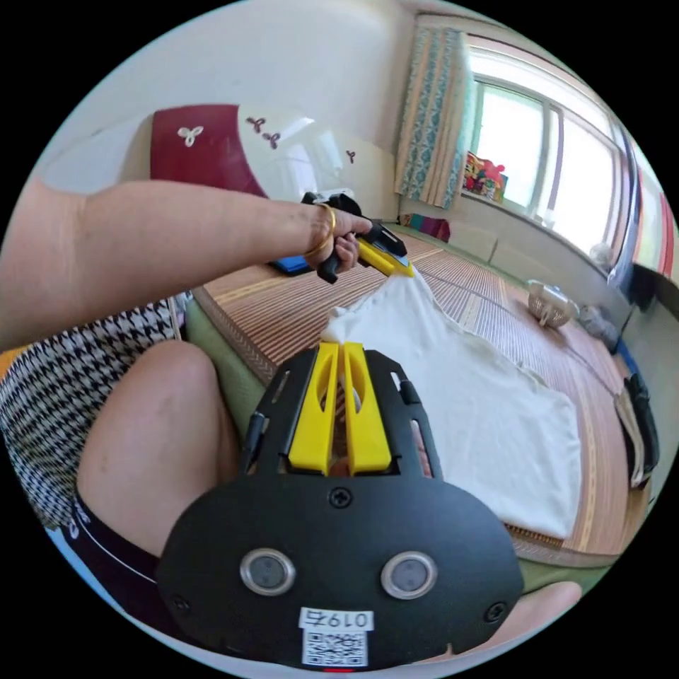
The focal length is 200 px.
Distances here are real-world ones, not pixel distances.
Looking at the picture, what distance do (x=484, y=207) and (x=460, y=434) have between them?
104.01 inches

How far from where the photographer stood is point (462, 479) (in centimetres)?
26.1

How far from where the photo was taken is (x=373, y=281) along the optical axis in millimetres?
780

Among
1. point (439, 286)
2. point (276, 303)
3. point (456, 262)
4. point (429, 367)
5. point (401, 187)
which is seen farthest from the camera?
point (401, 187)

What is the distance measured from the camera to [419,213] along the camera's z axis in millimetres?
2130

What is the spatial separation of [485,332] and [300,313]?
64.8cm

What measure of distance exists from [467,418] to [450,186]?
100.45 inches

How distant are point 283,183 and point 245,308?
1.09 metres

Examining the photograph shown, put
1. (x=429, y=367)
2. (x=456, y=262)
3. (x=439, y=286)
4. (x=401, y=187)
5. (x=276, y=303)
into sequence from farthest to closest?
(x=401, y=187)
(x=456, y=262)
(x=439, y=286)
(x=276, y=303)
(x=429, y=367)

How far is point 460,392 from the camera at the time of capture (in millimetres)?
401

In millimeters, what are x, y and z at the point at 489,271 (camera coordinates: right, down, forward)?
(1463, -718, 1533)

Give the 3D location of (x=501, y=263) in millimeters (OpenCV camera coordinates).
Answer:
(1923, -966, 1772)

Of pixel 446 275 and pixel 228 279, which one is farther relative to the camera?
pixel 446 275

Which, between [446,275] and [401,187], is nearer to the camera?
[446,275]

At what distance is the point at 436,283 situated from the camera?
898 mm

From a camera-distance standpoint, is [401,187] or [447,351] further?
[401,187]

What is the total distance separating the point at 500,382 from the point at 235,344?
0.69 meters

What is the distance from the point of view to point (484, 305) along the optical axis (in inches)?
31.54

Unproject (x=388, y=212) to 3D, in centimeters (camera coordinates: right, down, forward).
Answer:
(61.2, -164.9, 211.6)

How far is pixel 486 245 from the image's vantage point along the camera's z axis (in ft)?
5.92

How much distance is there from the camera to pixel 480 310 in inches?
29.36

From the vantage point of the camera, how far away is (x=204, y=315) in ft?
1.68

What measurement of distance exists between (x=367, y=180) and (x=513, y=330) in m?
1.93
